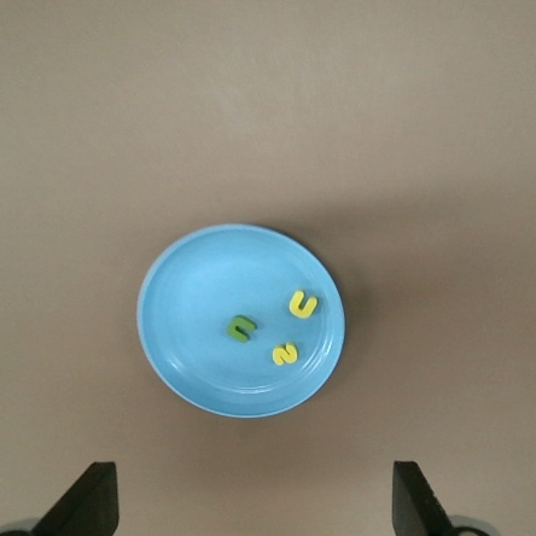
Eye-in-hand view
With 500 millimetres more along my pointing direction, would I still be short of the blue plate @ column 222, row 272?
Answer:
no
Which way and how far, horizontally and vertically, to line the fingers up with the blue plate?
Answer:
left by 51 millimetres, up by 59 millimetres
